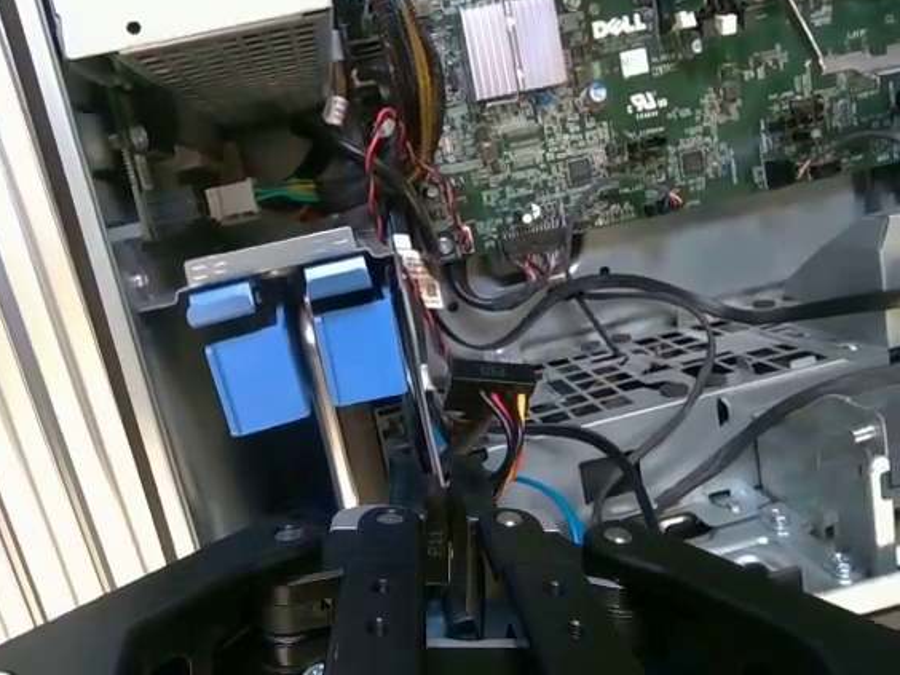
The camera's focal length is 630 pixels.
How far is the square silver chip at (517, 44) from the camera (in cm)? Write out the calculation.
Physical span ~ 4.5 cm
Edges: (466, 54), (560, 37)
Span in the image = sqrt((560 - 466)**2 + (54 - 37)**2) = 96 px
Distance = focal length * physical span / span in the image = 630 * 4.5 / 96 = 29.5 cm
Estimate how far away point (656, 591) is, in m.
0.10
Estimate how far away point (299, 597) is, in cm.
10.0
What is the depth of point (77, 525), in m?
0.33
